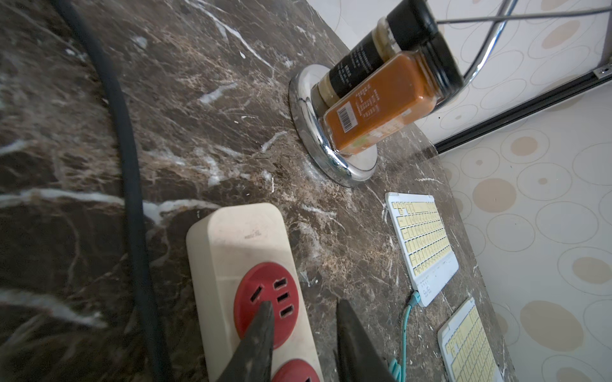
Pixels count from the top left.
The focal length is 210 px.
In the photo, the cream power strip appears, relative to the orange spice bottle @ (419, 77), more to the left.
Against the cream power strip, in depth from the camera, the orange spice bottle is farther.
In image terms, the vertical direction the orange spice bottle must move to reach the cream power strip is down.
